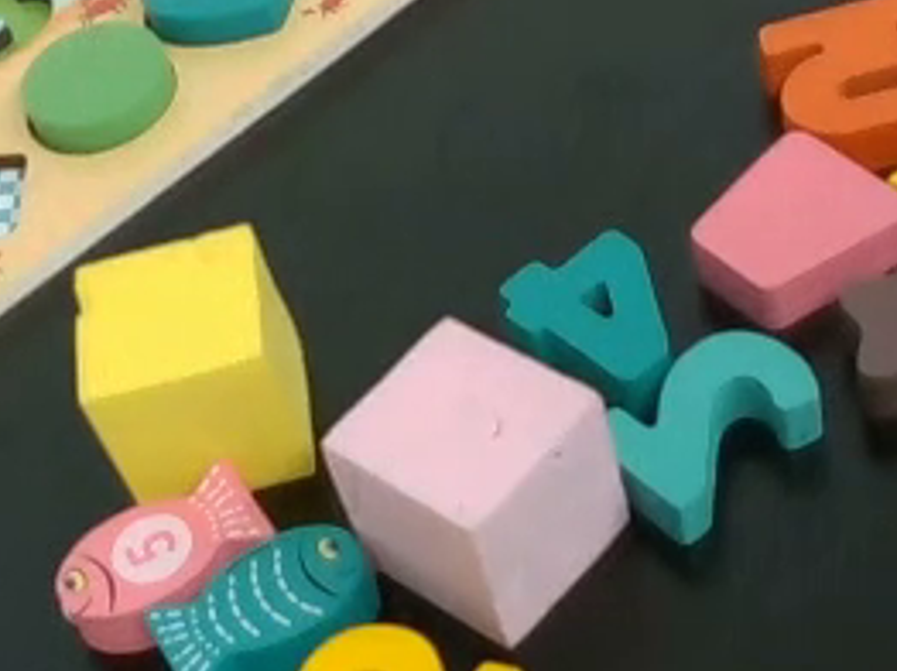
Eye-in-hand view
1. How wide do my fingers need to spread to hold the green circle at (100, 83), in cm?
Around 3.6 cm, I'd say.
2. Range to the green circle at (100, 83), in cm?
It's 48.6 cm away.
